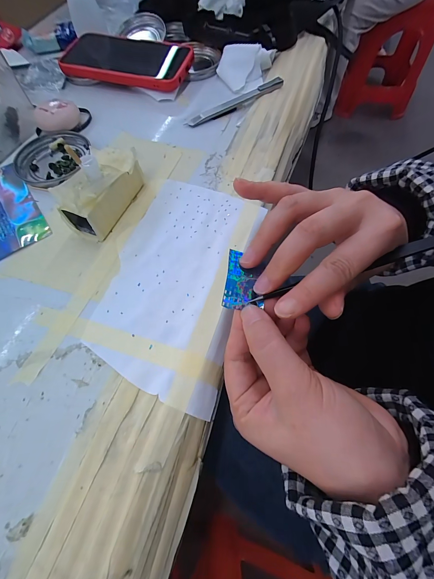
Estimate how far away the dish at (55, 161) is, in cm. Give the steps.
Opposite edges: (16, 153), (89, 153)
Actual size ≈ 7.9 cm
Size in the image = 89 - 16 = 73 px
Focal length ≈ 260 px
Depth = focal length · actual size / size in the image = 260 · 7.9 / 73 = 28.1 cm
